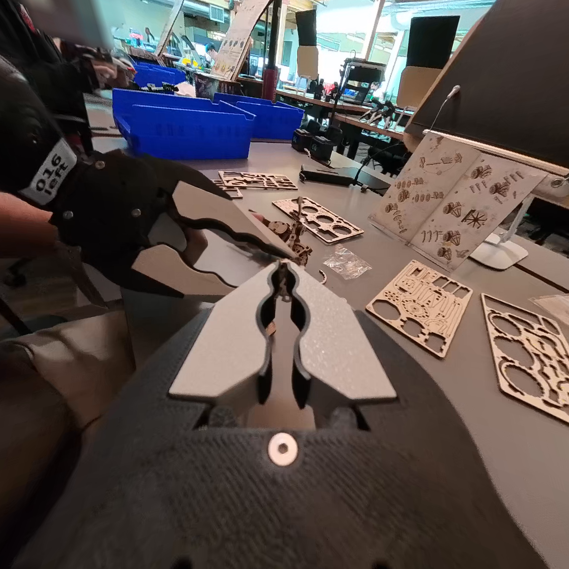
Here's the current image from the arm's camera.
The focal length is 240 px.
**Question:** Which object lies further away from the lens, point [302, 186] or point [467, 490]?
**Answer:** point [302, 186]

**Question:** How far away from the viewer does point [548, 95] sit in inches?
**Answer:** 12.8

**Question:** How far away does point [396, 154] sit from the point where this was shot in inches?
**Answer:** 74.1

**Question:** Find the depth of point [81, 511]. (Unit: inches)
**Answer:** 1.8

